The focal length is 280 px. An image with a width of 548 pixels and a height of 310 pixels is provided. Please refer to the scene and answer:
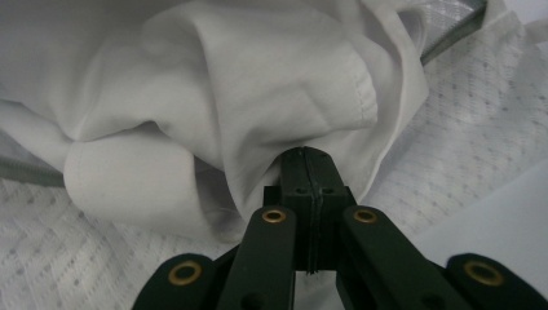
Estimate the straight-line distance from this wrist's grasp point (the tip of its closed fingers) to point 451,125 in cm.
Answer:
6.8

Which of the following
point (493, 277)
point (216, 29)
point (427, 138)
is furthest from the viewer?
point (427, 138)

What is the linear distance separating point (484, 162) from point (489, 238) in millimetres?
29

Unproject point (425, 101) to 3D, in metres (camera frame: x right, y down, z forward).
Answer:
(0.062, -0.022, 0.114)

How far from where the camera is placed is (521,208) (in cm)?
9.7

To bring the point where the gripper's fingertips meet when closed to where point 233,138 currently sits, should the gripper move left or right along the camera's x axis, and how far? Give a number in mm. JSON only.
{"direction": "left", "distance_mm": 23}

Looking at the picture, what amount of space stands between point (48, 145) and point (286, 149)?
0.083 m

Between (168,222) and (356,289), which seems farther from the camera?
(168,222)

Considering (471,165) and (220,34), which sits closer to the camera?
(220,34)

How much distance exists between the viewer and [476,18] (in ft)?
0.444

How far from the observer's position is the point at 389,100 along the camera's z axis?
101 millimetres

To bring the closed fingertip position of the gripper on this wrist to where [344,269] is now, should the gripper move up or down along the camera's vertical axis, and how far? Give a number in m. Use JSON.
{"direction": "down", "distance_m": 0.022}

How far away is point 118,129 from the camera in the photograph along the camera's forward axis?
0.093 metres

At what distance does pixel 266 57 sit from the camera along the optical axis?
84 millimetres

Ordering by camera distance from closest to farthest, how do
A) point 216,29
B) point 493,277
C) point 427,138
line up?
point 493,277, point 216,29, point 427,138

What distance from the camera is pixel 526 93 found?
0.117 meters

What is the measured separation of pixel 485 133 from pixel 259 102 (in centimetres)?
9.3

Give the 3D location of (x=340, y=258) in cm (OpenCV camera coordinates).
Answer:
(1.8, 2.8, 7.5)

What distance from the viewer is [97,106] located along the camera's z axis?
90mm

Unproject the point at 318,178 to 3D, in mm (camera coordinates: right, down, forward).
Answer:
(13, 7, 83)

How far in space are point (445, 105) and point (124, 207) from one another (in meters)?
0.124

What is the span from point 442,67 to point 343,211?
9.4cm

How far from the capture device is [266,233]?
0.213 feet

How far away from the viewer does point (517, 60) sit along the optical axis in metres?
0.124

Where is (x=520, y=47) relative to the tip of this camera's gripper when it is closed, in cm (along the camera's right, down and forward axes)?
(10.3, -5.7, 1.4)

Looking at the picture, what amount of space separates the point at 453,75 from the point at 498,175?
5.0 centimetres

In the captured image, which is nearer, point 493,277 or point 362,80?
point 493,277
